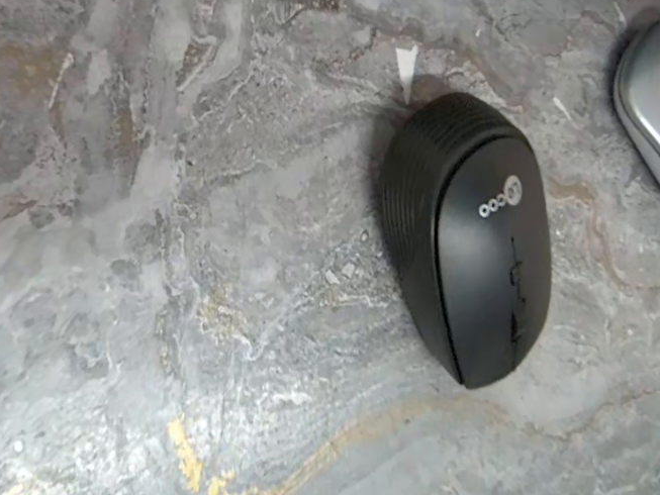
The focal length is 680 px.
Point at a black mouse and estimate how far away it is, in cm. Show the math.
Position in the image: (464, 212)
Opposite edges: (426, 105), (518, 364)
Size in pixels = √((518 - 426)² + (364 - 105)²) = 275 px
True size ≈ 9.2 cm
Distance from the camera = focal length × true size / size in pixels = 680 × 9.2 / 275 = 22.7 cm
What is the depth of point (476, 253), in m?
0.21
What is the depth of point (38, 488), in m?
0.18
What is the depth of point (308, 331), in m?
0.22
